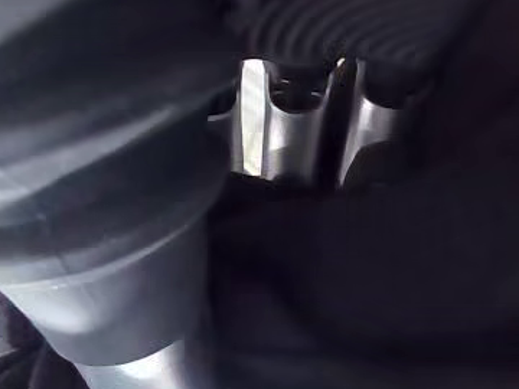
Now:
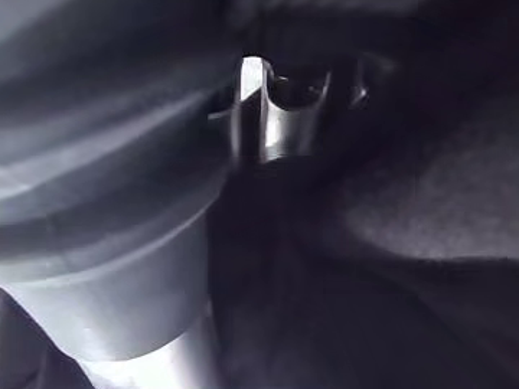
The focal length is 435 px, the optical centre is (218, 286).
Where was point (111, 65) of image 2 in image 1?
on the gripper
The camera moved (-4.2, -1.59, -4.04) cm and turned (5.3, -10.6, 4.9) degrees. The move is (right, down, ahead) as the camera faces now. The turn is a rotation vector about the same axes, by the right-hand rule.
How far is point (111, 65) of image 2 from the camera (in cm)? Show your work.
Same point in image 1: it moves with the camera, so can't triangulate
Depth by eye ~ 4.1 cm
